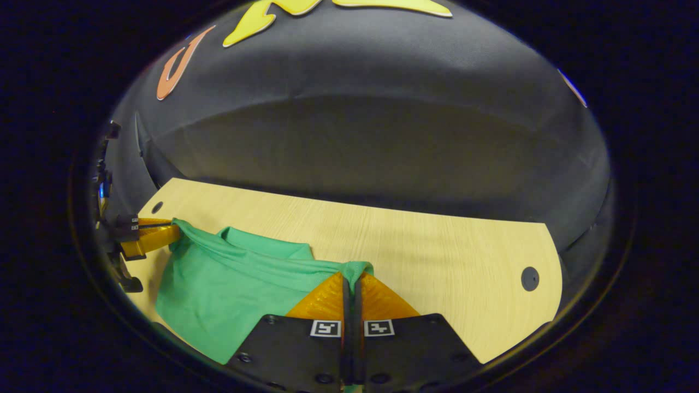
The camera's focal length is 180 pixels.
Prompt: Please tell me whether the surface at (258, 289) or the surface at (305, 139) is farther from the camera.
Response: The surface at (305, 139).

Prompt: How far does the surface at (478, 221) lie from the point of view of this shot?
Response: Around 23.7 cm.

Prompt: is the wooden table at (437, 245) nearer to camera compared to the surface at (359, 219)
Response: Yes.

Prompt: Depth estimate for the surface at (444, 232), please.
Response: Around 22.9 cm.

